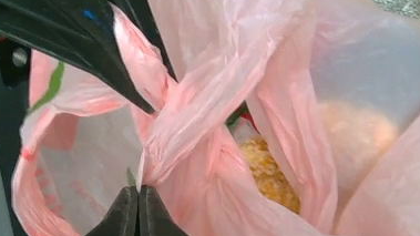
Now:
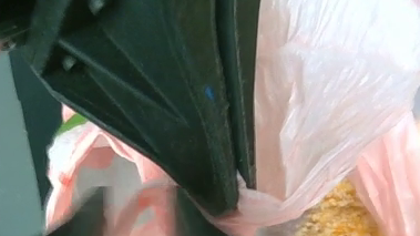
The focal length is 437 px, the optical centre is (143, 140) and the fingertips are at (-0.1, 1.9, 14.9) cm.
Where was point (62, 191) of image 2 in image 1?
[26, 165]
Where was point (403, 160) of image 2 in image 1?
[308, 120]
